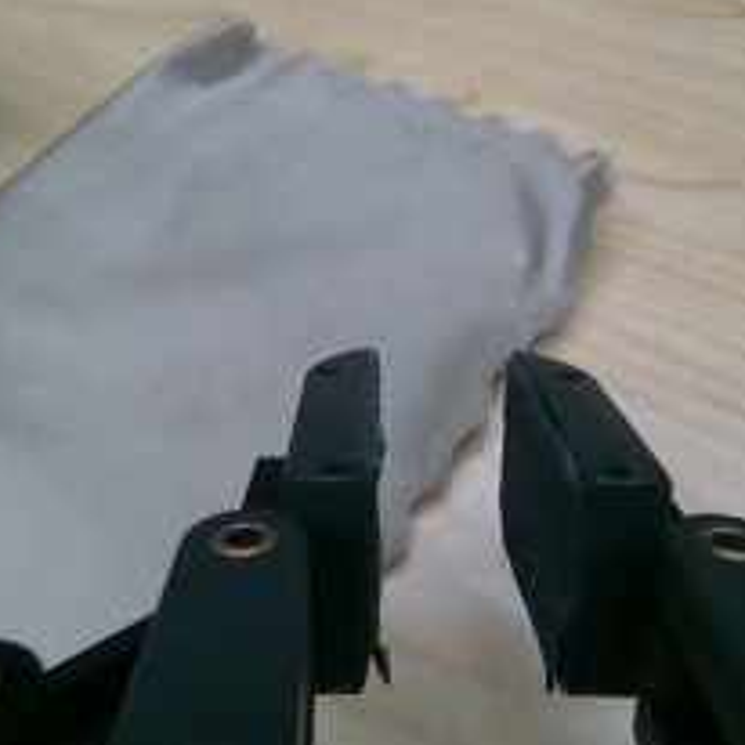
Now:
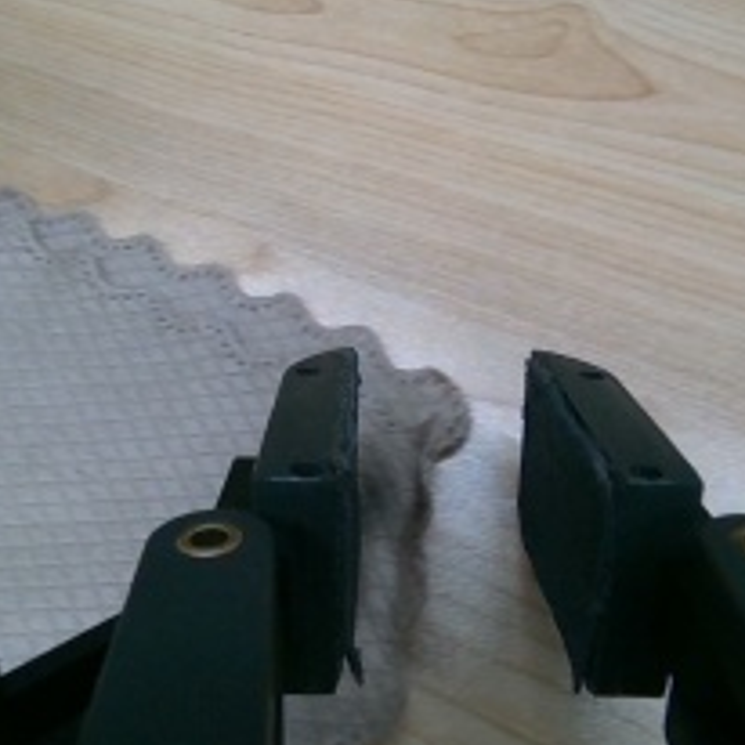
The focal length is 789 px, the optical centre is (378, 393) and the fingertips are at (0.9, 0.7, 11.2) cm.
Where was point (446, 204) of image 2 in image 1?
[601, 73]
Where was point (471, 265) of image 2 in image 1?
[619, 105]
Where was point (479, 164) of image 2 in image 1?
[623, 52]
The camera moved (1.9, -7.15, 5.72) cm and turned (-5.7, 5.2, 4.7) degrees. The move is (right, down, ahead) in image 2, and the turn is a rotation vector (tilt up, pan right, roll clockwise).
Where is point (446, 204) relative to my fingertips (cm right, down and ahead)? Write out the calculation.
In image 1: (601, 73)
Lens distortion: small
With the camera's turn undone = (601, 73) rotated by (5.7, -5.2, -4.7) degrees = (503, -30)
Disparity in y = -30 - 204 = -234 px
Pixels from centre = -30 - 393 = -423 px
Depth = (focal length × move down - pixels from centre × move ahead) / disparity = (789 × (-7.15) - (-423) × 5.72) / (-234) = (-5641.35 - (-2419.56)) / (-234) = -3221.79 / (-234) = 13.8 cm
Right of the camera = (x - centre x) × depth / focal length = (446 - 378) × 13.8 / 789 = 1.2 cm
Down from the camera = (y - centre y) × depth / focal length = (204 - 393) × 13.8 / 789 = -3.3 cm
From the fingertips = (right, down, depth) - fingertips = (1.2, -3.3, 13.8) - (0.9, 0.7, 11.2) = (0.3, -4.0, 2.6) cm
Between the fingers? no
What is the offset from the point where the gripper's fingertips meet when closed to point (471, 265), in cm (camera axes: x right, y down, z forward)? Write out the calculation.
In image 1: (619, 105)
Lens distortion: small
With the camera's turn undone = (619, 105) rotated by (5.7, -5.2, -4.7) degrees = (523, 4)
Disparity in y = 4 - 265 = -261 px
Pixels from centre = 4 - 393 = -389 px
Depth = (focal length × move down - pixels from centre × move ahead) / disparity = (789 × (-7.15) - (-389) × 5.72) / (-261) = (-5641.35 - (-2225.08)) / (-261) = -3416.27 / (-261) = 13.1 cm
Right of the camera = (x - centre x) × depth / focal length = (471 - 378) × 13.1 / 789 = 1.5 cm
Down from the camera = (y - centre y) × depth / focal length = (265 - 393) × 13.1 / 789 = -2.1 cm
From the fingertips = (right, down, depth) - fingertips = (1.5, -2.1, 13.1) - (0.9, 0.7, 11.2) = (0.6, -2.8, 1.9) cm
Between the fingers? no
